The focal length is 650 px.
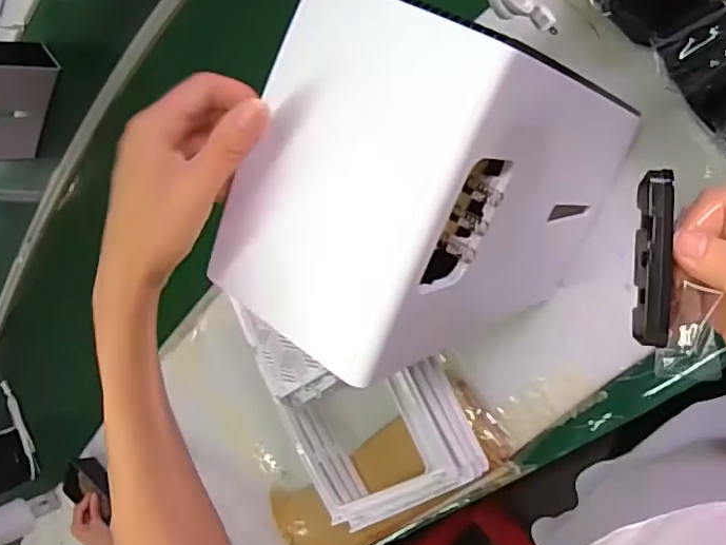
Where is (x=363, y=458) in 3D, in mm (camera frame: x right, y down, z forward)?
(-4, 225, 775)

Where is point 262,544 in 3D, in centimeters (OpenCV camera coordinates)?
(-17.4, 40.7, 94.2)

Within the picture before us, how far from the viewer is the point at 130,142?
1.156 feet

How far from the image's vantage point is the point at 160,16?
0.97 metres

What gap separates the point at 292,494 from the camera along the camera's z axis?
2.951 feet

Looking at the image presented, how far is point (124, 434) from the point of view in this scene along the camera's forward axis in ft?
1.14

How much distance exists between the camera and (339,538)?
82.6 cm

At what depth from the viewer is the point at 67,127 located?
1.17 meters

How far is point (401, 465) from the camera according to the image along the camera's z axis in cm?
76.6

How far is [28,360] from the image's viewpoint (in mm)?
1487

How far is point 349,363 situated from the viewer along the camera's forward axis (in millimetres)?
362
